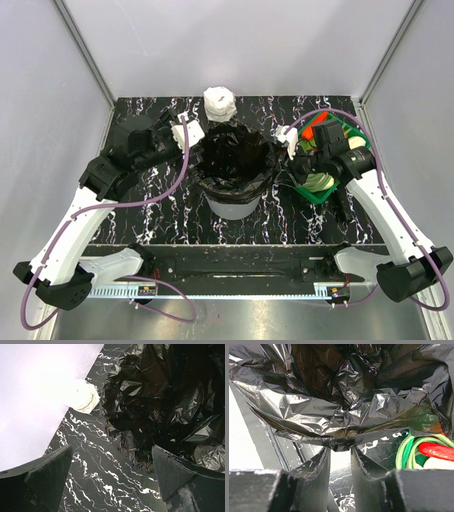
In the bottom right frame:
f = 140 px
Question: what sideways move puts the gripper in line with the trash bags at (334, 414) (centimeters)? Just the number. Use signs: + is left.
Answer: +0.5

Question: How far from the camera would you say the trash bags at (334, 414) is (centimeters)? Just the number.
Answer: 11.9

